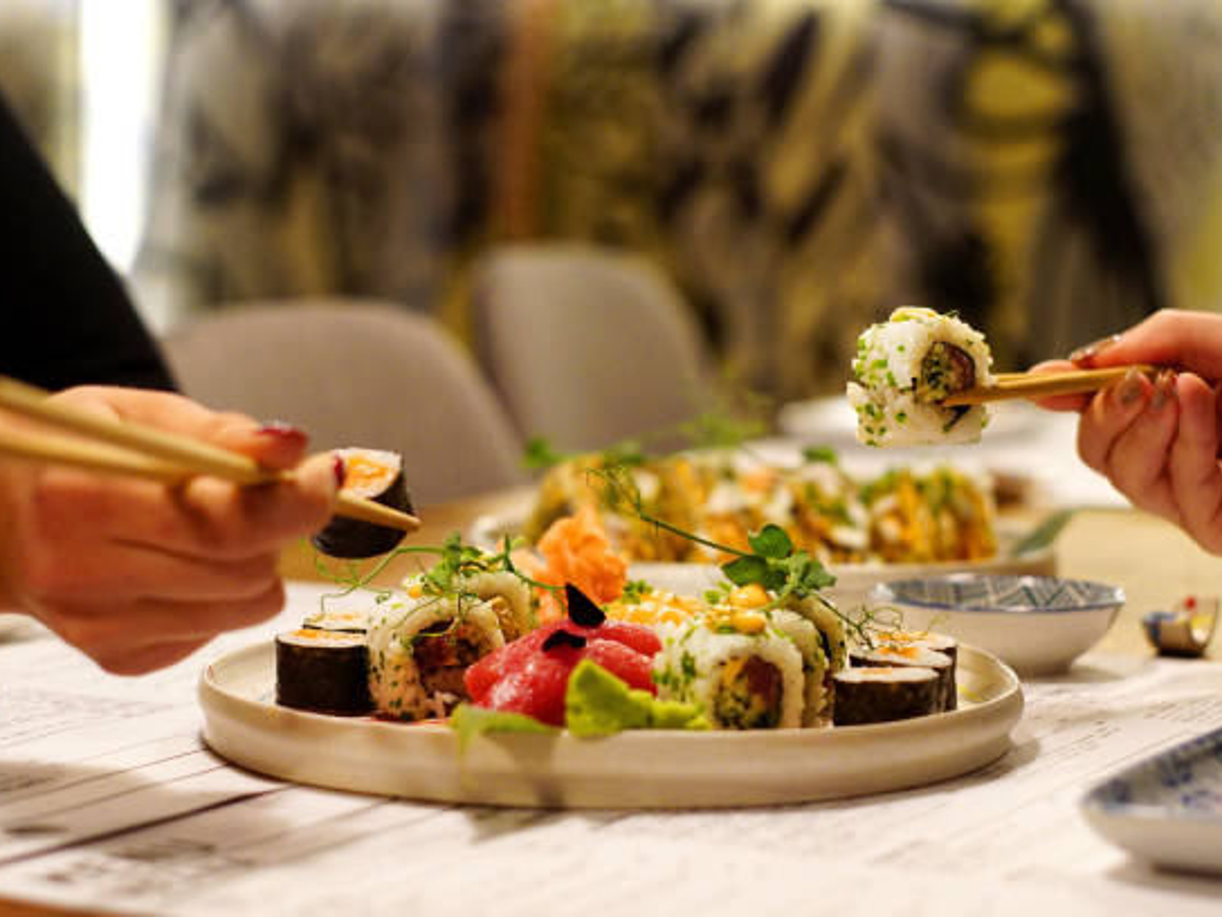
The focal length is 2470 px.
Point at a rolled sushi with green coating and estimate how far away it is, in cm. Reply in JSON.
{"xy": [733, 675], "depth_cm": 77.0}
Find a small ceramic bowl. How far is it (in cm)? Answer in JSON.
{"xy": [1009, 614], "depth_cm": 96.6}
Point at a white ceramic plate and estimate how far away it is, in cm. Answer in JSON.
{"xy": [603, 758], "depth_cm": 75.3}
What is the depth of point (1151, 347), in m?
1.019
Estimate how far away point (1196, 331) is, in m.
1.024
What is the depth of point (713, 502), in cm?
119.0
